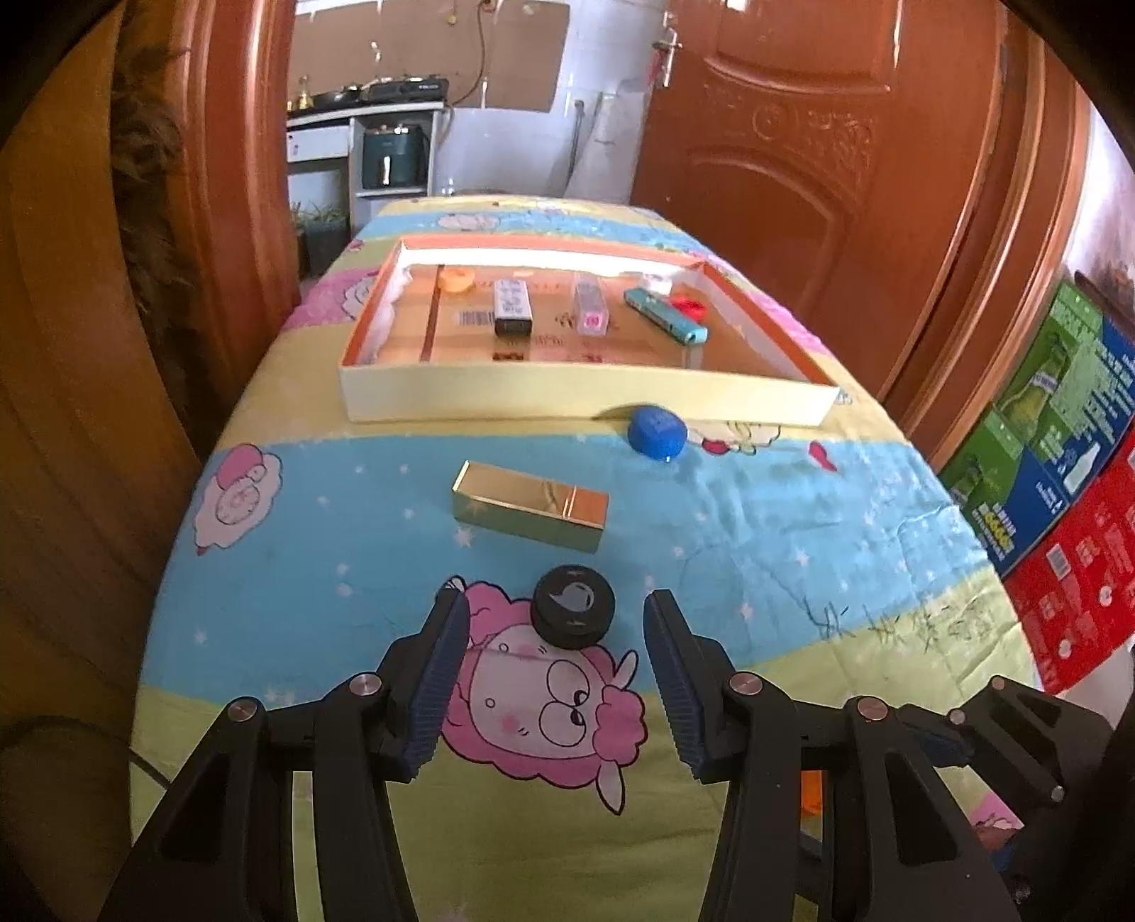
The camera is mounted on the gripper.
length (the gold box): 0.06 m
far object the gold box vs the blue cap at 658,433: The blue cap
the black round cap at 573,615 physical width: 0.03 m
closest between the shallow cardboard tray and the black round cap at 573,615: The black round cap
